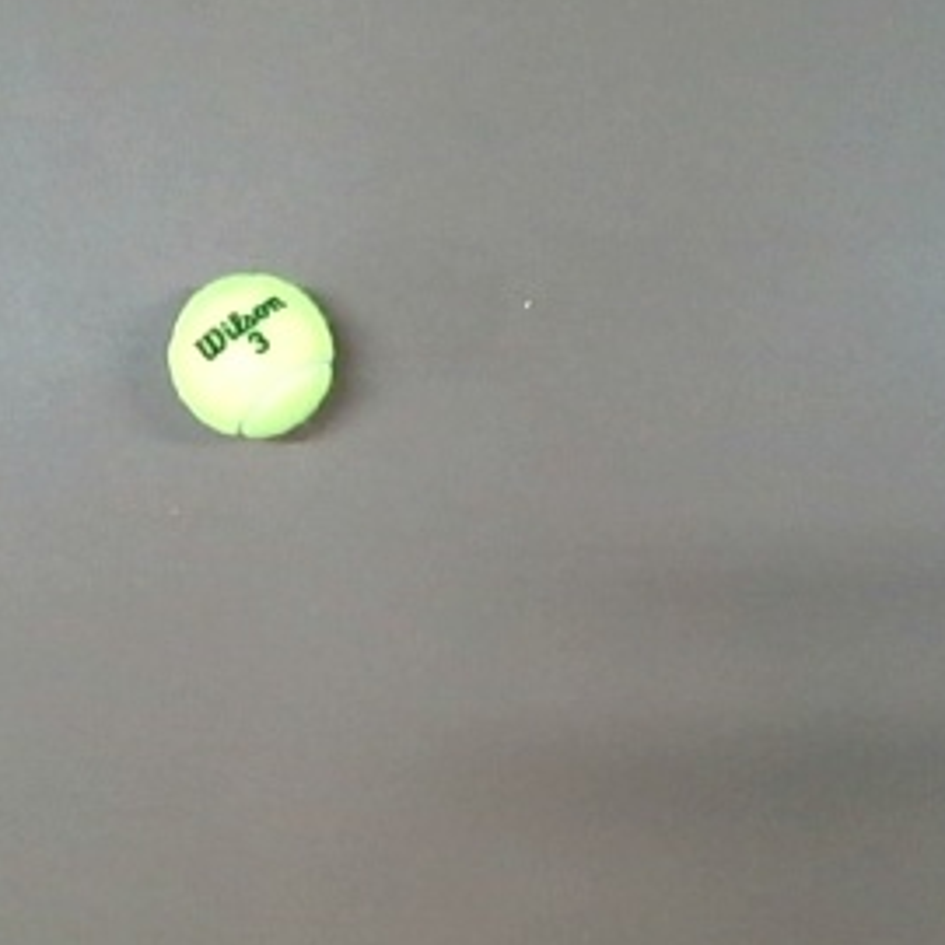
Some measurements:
The camera is separated from the yellow-green tennis ball seen at (257, 351) by 55.0 cm.
The real-world width of the yellow-green tennis ball seen at (257, 351) is close to 6.6 cm.
